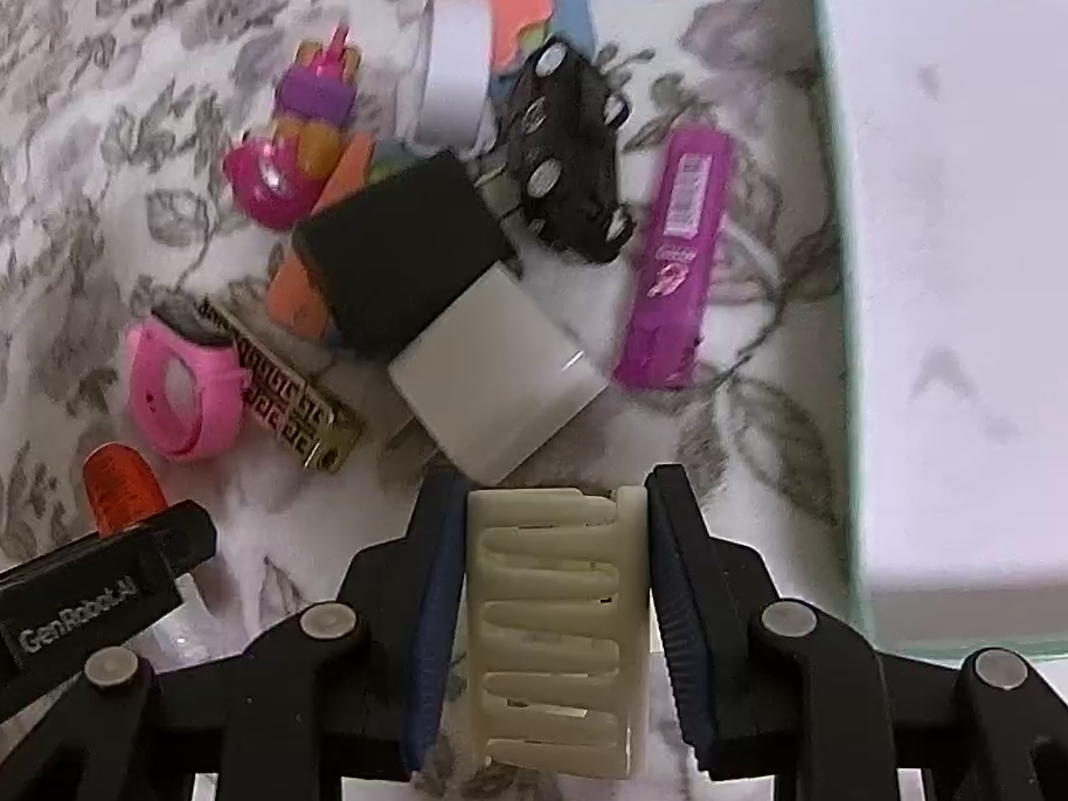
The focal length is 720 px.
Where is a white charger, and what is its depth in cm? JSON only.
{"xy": [493, 386], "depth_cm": 17.4}
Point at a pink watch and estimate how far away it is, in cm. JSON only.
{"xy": [177, 393], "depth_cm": 23.8}
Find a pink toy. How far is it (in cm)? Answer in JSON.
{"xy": [271, 184], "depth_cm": 22.2}
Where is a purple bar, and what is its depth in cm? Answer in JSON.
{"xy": [673, 260], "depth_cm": 19.0}
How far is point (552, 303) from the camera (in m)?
0.21
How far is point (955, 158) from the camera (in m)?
0.18
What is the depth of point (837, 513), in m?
0.16
